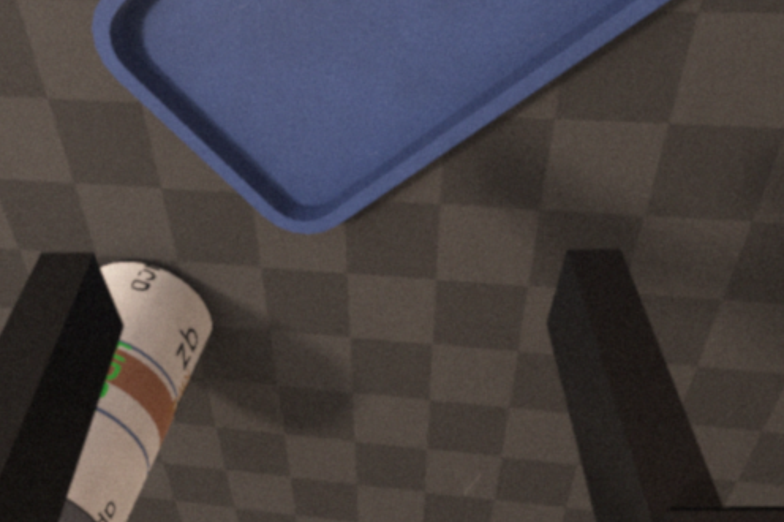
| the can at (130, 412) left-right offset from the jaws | Left 3.3in. |
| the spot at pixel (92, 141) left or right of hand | Left. |
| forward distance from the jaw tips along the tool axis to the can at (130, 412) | 1.9in. |
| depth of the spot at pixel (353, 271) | 11.8in. |
